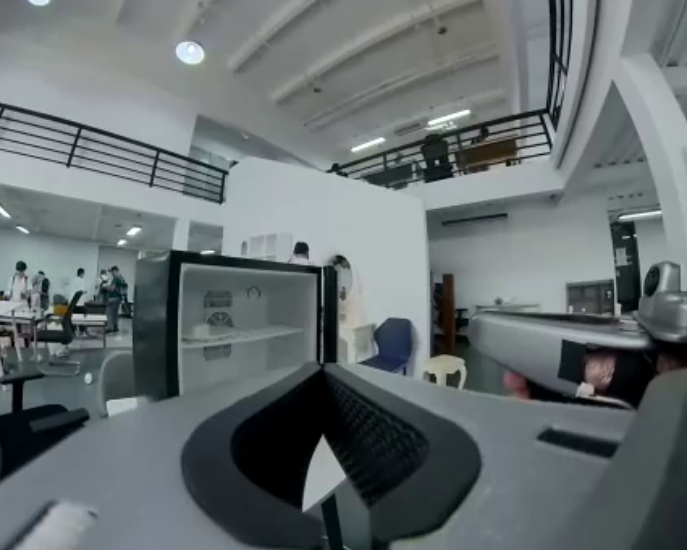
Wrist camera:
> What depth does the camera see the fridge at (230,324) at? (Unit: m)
About 0.665 m from the camera.
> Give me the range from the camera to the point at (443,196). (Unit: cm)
It's 340.5 cm away.
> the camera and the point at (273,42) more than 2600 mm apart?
yes
